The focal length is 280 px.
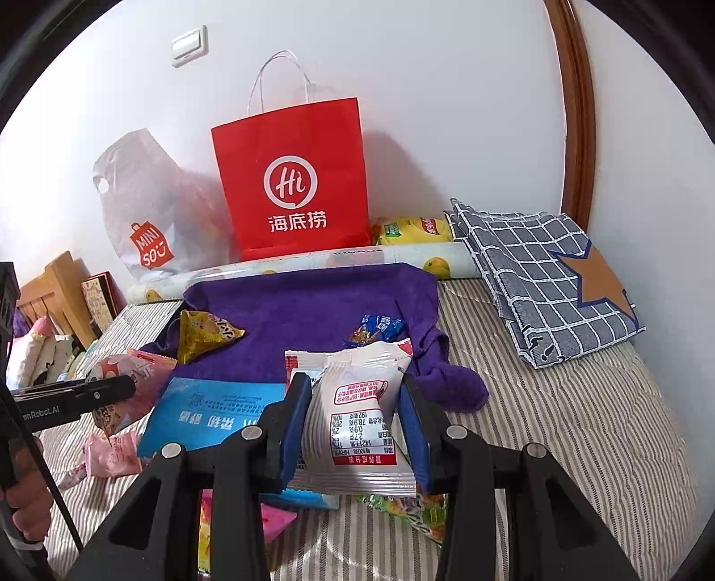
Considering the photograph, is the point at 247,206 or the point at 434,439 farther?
the point at 247,206

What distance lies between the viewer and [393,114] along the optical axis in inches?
15.84

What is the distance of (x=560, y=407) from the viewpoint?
203 millimetres

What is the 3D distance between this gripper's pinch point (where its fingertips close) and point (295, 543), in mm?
136

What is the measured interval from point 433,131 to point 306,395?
0.51m

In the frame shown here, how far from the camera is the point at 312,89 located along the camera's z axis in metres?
0.38

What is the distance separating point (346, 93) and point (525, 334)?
0.48 m

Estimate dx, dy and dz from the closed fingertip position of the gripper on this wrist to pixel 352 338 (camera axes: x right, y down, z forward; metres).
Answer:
(-0.002, -0.007, 0.169)

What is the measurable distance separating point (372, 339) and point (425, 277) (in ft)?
0.42

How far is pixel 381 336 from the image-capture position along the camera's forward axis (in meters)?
0.28

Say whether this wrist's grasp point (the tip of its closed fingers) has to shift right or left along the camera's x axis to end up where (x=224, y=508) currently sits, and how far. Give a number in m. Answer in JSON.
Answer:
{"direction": "left", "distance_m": 0.030}

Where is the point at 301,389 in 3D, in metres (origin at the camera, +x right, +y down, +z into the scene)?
(-0.020, 0.030, 0.102)

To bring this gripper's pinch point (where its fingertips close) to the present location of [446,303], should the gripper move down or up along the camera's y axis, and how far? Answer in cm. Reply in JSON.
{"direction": "up", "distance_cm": 4.6}

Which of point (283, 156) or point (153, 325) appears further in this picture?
point (153, 325)

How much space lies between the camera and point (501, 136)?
403mm

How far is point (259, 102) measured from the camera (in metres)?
0.39

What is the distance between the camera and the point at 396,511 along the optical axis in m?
0.14

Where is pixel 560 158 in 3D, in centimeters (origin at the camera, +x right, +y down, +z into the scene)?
(45.2, -33.2, 40.2)

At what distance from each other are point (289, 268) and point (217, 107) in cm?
38.0

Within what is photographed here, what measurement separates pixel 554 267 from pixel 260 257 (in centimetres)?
48.0

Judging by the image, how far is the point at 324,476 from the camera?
92mm

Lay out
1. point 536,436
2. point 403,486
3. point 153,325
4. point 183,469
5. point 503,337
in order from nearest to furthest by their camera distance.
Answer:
1. point 183,469
2. point 403,486
3. point 536,436
4. point 503,337
5. point 153,325

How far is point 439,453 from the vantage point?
0.223 ft

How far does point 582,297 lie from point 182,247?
624 millimetres

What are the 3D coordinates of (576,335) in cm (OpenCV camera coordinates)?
(25.7, 2.8, 23.8)

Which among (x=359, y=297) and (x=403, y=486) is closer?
(x=403, y=486)

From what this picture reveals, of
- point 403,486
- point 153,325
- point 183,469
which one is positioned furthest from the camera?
point 153,325
